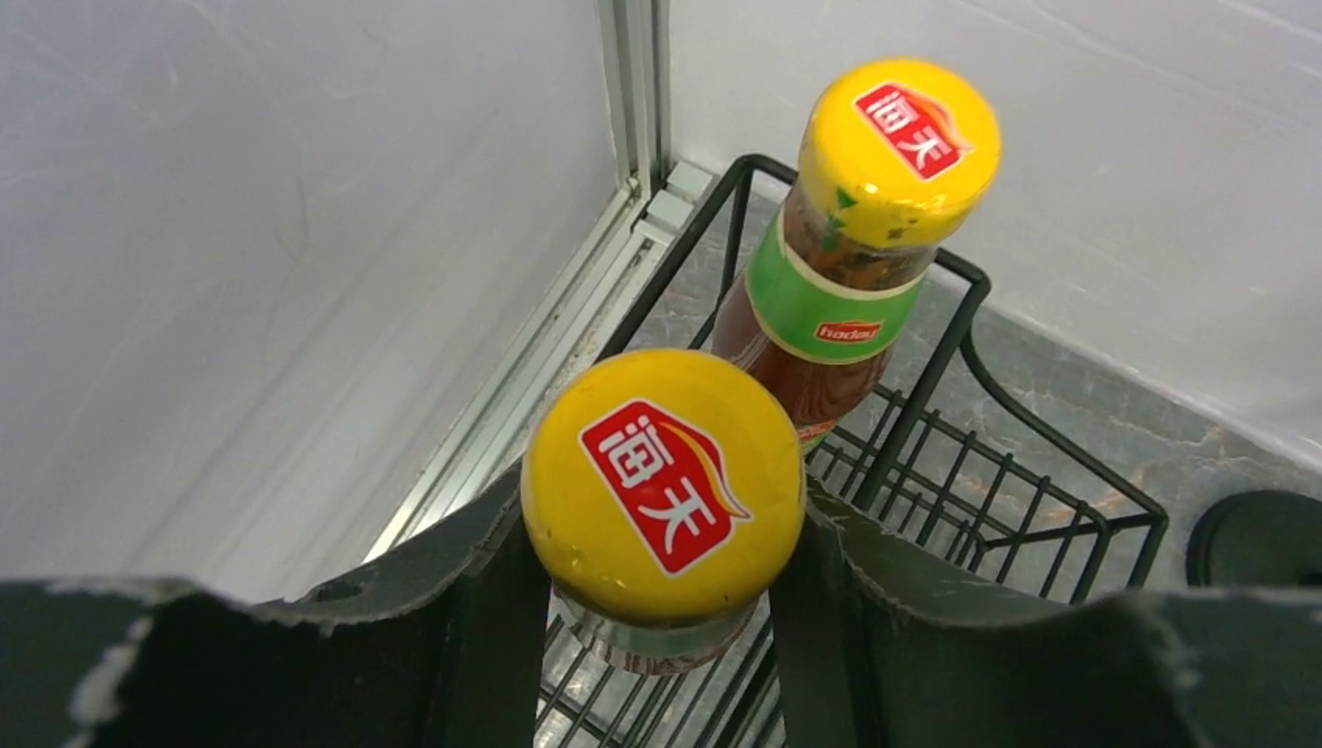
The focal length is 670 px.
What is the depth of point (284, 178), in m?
0.244
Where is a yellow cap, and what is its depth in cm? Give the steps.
Position in the image: (663, 460)
Opposite edges: (523, 486), (803, 486)
Size in the image = 803 - 523 = 280 px
Actual size ≈ 3.9 cm
Depth = focal length · actual size / size in the image = 670 · 3.9 / 280 = 9.3 cm
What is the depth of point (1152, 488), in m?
0.421
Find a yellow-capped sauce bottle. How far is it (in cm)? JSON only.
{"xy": [901, 139], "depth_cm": 11.2}
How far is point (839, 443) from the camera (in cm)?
42.9
